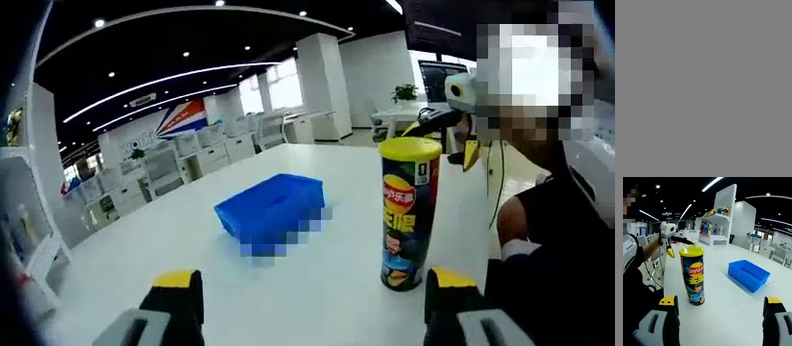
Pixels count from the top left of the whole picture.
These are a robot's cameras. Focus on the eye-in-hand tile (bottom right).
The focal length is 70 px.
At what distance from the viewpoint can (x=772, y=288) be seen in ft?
0.973

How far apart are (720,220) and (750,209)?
254.1 centimetres

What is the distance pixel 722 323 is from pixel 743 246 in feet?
9.994

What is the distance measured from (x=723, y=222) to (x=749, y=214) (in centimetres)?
241.0

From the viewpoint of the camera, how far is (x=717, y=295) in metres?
0.305

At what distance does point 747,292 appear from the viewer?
0.310m

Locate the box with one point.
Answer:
(748,274)

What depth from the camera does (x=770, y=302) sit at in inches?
2.24

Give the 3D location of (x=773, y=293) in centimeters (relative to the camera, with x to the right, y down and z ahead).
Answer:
(35.8, 18.4, 26.3)

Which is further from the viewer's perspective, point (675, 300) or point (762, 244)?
point (762, 244)

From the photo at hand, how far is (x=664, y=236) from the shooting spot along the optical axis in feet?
1.045

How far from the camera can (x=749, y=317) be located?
0.185 metres

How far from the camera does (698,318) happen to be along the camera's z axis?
0.654ft

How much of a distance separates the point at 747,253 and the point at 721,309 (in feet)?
2.952

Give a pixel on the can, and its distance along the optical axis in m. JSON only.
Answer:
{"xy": [692, 277], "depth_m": 0.198}

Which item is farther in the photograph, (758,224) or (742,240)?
(758,224)

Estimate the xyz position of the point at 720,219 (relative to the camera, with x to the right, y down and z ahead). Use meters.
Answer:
(0.221, -0.801, 1.246)

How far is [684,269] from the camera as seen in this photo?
0.628 feet

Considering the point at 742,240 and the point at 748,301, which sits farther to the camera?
the point at 742,240
